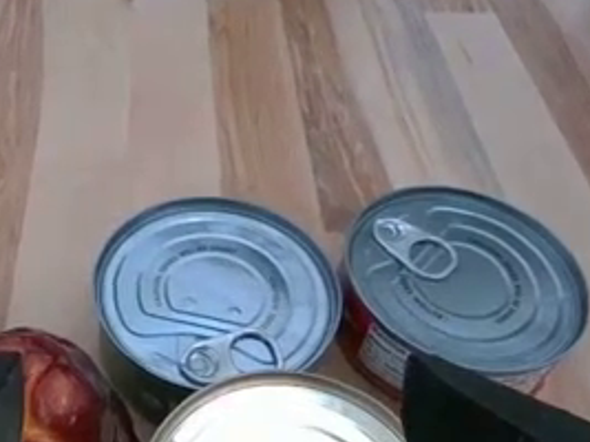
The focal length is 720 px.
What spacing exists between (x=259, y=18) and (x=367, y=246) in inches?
8.16

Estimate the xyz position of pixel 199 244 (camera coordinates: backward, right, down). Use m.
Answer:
(-0.264, -0.036, 0.009)

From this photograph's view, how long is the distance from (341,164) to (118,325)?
158 millimetres

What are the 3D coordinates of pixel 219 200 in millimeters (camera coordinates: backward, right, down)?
(-277, -30, -8)

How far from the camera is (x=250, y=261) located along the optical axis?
263mm

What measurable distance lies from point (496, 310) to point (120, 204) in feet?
0.515

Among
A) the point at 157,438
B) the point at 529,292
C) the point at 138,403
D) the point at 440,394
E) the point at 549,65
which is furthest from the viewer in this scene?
the point at 549,65

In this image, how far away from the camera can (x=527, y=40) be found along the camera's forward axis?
460mm

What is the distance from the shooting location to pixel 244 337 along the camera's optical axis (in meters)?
0.241

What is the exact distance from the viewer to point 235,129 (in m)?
0.362

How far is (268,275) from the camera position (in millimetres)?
261

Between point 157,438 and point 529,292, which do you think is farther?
point 529,292

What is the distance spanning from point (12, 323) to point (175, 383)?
8.1cm

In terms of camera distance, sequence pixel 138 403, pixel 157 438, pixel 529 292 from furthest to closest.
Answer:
pixel 529 292 > pixel 138 403 > pixel 157 438

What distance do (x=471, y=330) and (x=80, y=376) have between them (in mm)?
142

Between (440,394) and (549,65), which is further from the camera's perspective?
(549,65)

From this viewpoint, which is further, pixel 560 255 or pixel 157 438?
pixel 560 255

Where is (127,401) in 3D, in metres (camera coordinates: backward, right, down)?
(-0.245, -0.059, 0.063)

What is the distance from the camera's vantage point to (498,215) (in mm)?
302

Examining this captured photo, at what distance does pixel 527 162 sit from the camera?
380 millimetres

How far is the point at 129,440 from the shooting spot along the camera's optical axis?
0.623ft

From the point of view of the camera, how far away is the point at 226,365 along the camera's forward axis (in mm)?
231

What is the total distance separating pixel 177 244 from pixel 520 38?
0.286 meters
